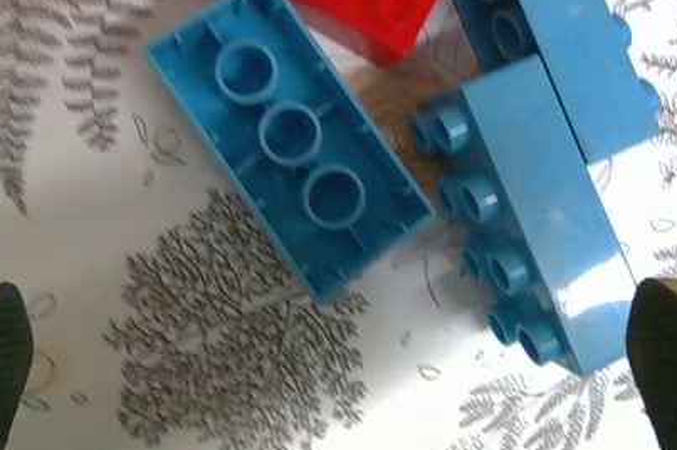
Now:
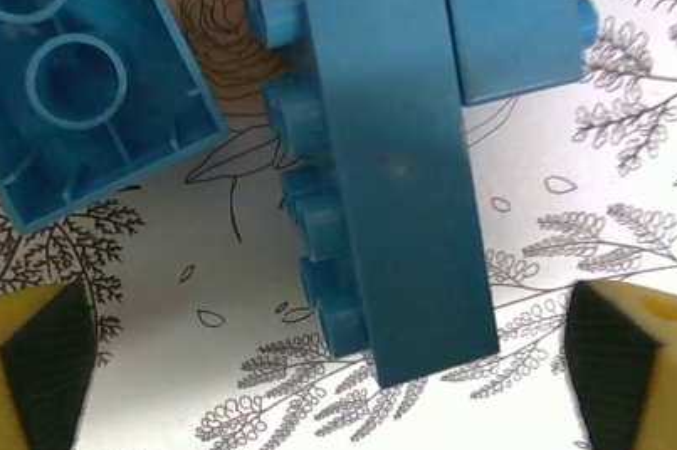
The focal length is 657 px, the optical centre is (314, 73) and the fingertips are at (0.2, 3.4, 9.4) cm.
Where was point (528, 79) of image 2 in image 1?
[622, 143]
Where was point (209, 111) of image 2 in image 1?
[421, 201]
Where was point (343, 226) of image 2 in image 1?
[530, 263]
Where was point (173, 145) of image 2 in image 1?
[403, 227]
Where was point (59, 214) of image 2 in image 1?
[338, 288]
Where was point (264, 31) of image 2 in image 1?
[447, 141]
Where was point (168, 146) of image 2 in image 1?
[400, 229]
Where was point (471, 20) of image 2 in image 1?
[577, 108]
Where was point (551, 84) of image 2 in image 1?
[637, 145]
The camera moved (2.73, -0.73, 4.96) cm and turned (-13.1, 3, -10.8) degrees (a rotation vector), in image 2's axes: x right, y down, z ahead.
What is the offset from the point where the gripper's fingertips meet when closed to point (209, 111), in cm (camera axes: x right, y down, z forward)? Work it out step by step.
In image 1: (421, 201)
Lens distortion: small
Without the rotation = (421, 201) rotated by (13.1, -3, 10.8) degrees = (373, 64)
Parallax in x = 373 - 209 = 164 px
Pixels from centre = 373 - 314 = 59 px
Depth = (focal length × move right - pixels from centre × move ahead) / parallax = (657 × 2.73 - 59 × 4.96) / 164 = (1793.61 - 292.64) / 164 = 1500.97 / 164 = 9.2 cm
Right of the camera = (x - centre x) × depth / focal length = (209 - 314) × 9.2 / 657 = -1.5 cm
Down from the camera = (y - centre y) × depth / focal length = (111 - 73) × 9.2 / 657 = 0.5 cm
From the fingertips = (right, down, depth) - fingertips = (-1.5, 0.5, 9.2) - (0.2, 3.4, 9.4) = (-1.7, -2.9, -0.2) cm
If I closed now, would that point be between the fingertips? no
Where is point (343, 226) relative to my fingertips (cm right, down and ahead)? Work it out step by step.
In image 1: (530, 263)
Lens distortion: small
Without the rotation = (530, 263) rotated by (13.1, -3, 10.8) degrees = (461, 138)
Parallax in x = 461 - 343 = 118 px
Pixels from centre = 461 - 314 = 147 px
Depth = (focal length × move right - pixels from centre × move ahead) / parallax = (657 × 2.73 - 147 × 4.96) / 118 = (1793.61 - 729.12) / 118 = 1064.49 / 118 = 9.0 cm
Right of the camera = (x - centre x) × depth / focal length = (343 - 314) × 9.0 / 657 = 0.4 cm
Down from the camera = (y - centre y) × depth / focal length = (226 - 73) × 9.0 / 657 = 2.1 cm
From the fingertips = (right, down, depth) - fingertips = (0.4, 2.1, 9.0) - (0.2, 3.4, 9.4) = (0.2, -1.3, -0.4) cm
If I closed now, would that point be between the fingertips? maybe
